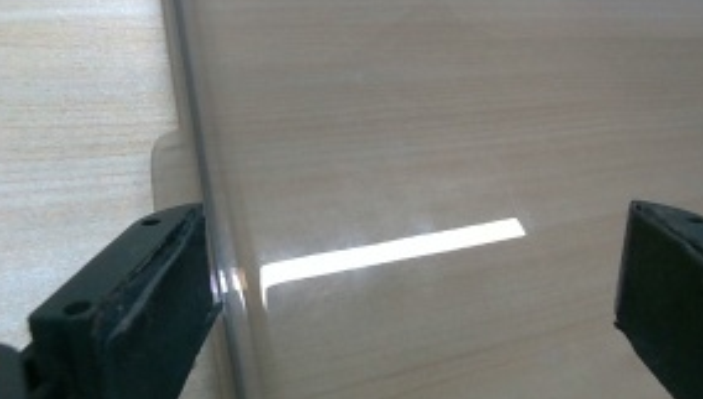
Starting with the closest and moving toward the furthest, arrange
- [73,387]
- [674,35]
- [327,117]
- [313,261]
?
[73,387] < [313,261] < [327,117] < [674,35]

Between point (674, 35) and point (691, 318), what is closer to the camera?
point (691, 318)

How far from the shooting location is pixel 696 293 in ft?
0.251

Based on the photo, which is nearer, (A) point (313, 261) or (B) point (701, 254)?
(B) point (701, 254)

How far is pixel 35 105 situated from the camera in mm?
152

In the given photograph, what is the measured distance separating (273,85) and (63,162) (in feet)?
0.215

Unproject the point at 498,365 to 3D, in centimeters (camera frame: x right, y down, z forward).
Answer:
(4.3, 4.8, 15.6)

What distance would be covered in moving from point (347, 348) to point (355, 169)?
0.181ft

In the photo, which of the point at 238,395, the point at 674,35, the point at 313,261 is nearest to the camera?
the point at 238,395

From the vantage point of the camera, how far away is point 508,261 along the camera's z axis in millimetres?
172

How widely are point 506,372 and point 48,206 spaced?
133 millimetres

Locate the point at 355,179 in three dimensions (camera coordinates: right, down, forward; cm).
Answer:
(0.1, -0.6, 16.9)

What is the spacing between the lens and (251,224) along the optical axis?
15.3 cm

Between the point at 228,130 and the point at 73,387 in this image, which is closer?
the point at 73,387

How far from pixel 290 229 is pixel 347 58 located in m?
0.069

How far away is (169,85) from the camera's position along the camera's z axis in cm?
16.6

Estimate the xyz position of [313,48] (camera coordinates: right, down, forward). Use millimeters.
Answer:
(-13, -53, 186)

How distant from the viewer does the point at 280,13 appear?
0.189 meters

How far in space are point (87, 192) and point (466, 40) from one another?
14.7cm

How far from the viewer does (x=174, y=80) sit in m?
0.167

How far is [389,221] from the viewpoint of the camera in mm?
166

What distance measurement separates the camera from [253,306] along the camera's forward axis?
0.468ft

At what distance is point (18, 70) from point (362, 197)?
0.106 m
